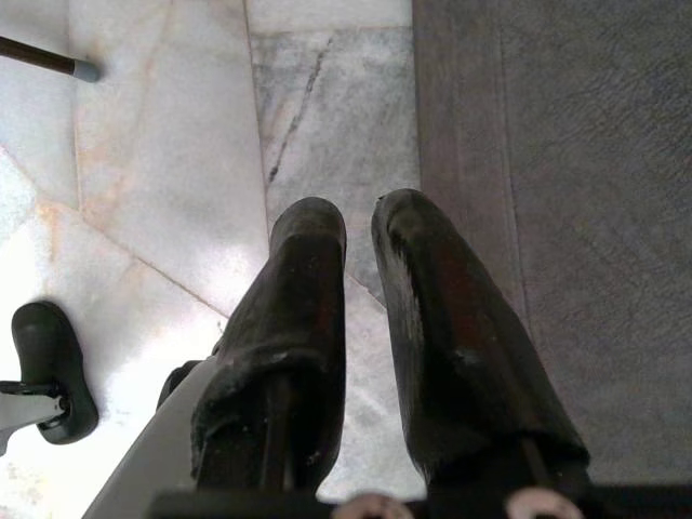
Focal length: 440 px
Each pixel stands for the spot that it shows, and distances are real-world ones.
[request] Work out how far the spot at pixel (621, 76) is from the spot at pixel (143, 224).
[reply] 58.4 cm.
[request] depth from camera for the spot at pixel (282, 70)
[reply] 64.7 cm.
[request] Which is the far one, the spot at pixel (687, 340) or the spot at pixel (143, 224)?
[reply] The spot at pixel (143, 224).
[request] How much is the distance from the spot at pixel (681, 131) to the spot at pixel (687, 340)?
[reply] 11.0 cm.
